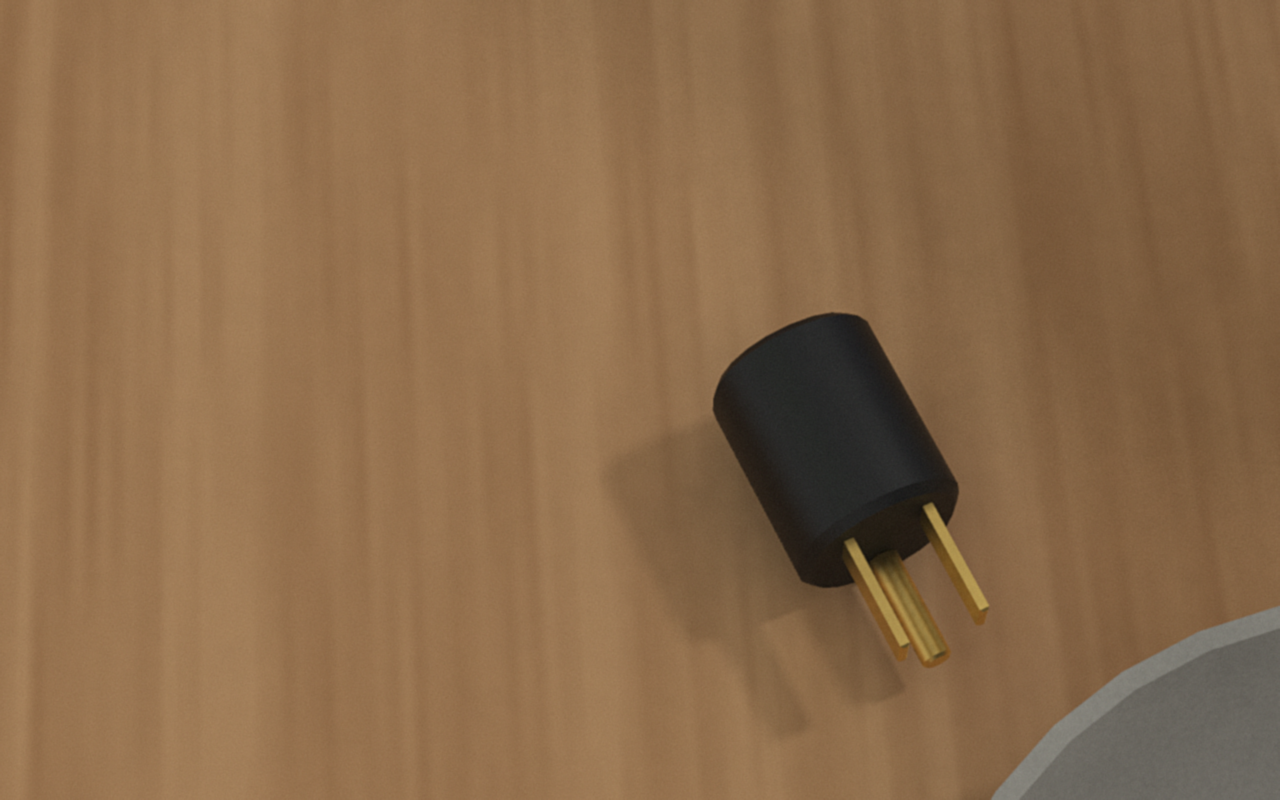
Where along the depth axis is the spot at (x=907, y=783), counting from the camera?
A) 44.5 cm
B) 96.7 cm
C) 457.0 cm
D) 210.2 cm
A
Where along the depth axis is the plug at (x=846, y=471), counting from the camera?
A) 43.4 cm
B) 62.5 cm
C) 90.2 cm
D) 30.1 cm
A
Where along the depth axis is the spot at (x=1265, y=613), counting from the camera?
A) 173.8 cm
B) 84.6 cm
C) 20.1 cm
D) 41.2 cm
D
Where along the depth axis is the spot at (x=827, y=470), counting from the camera?
A) 12.0 cm
B) 43.4 cm
C) 22.8 cm
B
Where along the depth axis is the spot at (x=923, y=608), counting from the camera?
A) 44.4 cm
B) 66.5 cm
A
Where along the depth axis is the spot at (x=1176, y=692), counting from the camera?
A) 41.2 cm
B) 28.8 cm
C) 59.1 cm
A
